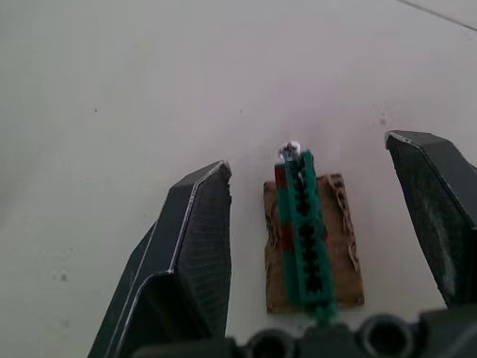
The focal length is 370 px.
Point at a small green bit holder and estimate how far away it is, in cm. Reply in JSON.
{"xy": [303, 235], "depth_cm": 9.5}
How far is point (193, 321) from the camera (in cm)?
6.6
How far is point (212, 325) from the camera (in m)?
0.073
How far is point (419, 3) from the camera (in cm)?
15.2
